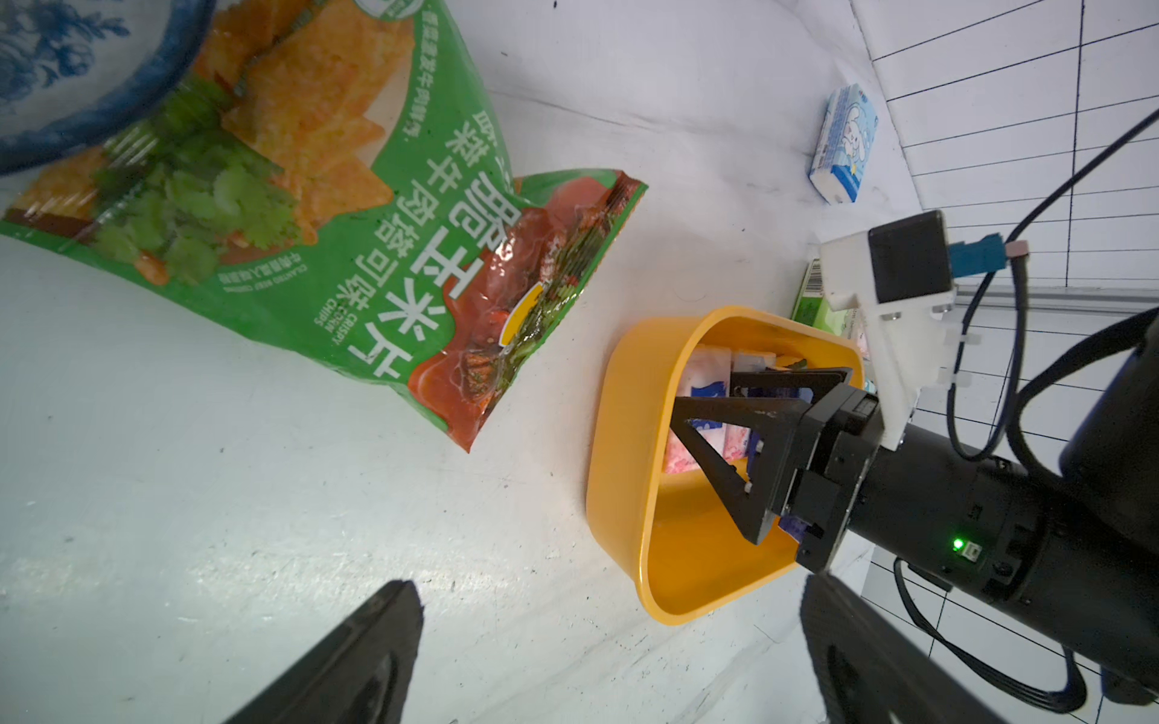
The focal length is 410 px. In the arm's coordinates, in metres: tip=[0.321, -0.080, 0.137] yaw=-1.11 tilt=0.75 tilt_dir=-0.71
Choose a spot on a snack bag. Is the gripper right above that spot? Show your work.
Snack bag: at (311, 200)
Spot straight below the gripper: (427, 440)
Error right in the image ≈ -0.037 m
Error up in the image ≈ 0.089 m
Image right, in the arm's axes = (cos(yaw), sin(yaw)) = (cos(-1.11), sin(-1.11)) = (0.445, -0.896)
Image up, in the arm's axes = (-sin(yaw), cos(yaw)) = (0.896, 0.445)
Move = error right × image right + error up × image up = -0.037 × (0.445, -0.896) + 0.089 × (0.896, 0.445) = (0.063, 0.073) m
New position = tip + move = (0.321, -0.080) + (0.063, 0.073) = (0.384, -0.007) m
Distance to move = √(0.063² + 0.073²) = 0.096 m
Lined up (within 0.02 m)? 0.096 ≥ 0.02, so no
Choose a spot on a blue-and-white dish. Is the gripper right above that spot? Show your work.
Blue-and-white dish: at (118, 71)
Spot straight below the gripper: (427, 440)
Error right in the image ≈ -0.069 m
Error up in the image ≈ 0.109 m
Image right, in the arm's axes = (cos(yaw), sin(yaw)) = (cos(-1.11), sin(-1.11)) = (0.445, -0.896)
Image up, in the arm's axes = (-sin(yaw), cos(yaw)) = (0.896, 0.445)
Move = error right × image right + error up × image up = -0.069 × (0.445, -0.896) + 0.109 × (0.896, 0.445) = (0.067, 0.110) m
New position = tip + move = (0.321, -0.080) + (0.067, 0.110) = (0.388, 0.030) m
Distance to move = √(0.067² + 0.110²) = 0.129 m
Lined up (within 0.02 m)? 0.129 ≥ 0.02, so no
